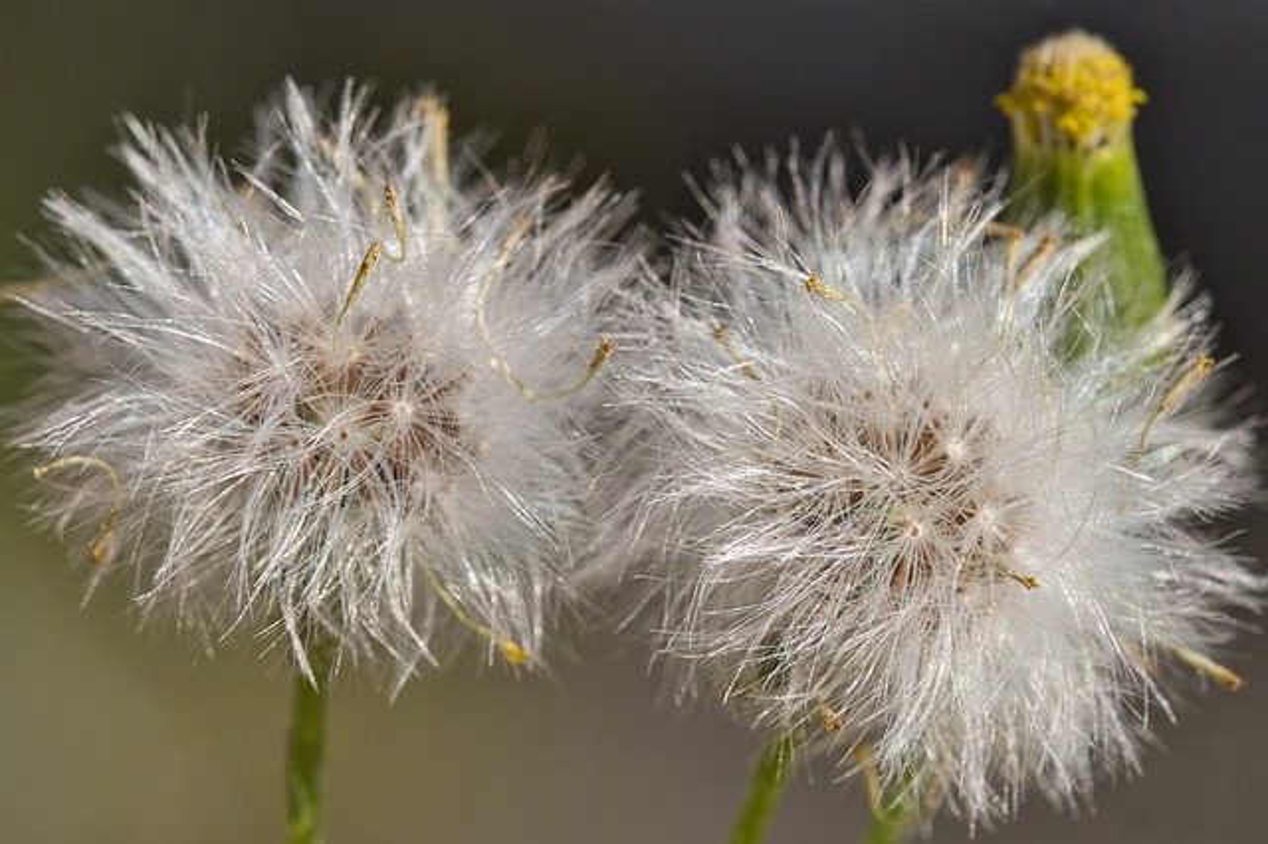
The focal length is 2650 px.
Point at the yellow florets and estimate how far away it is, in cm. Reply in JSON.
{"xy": [1072, 92], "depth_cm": 8.0}
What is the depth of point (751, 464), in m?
0.074
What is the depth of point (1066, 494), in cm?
7.4
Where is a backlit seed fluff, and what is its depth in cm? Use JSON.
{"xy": [922, 484], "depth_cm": 7.4}
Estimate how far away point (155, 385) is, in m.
0.075
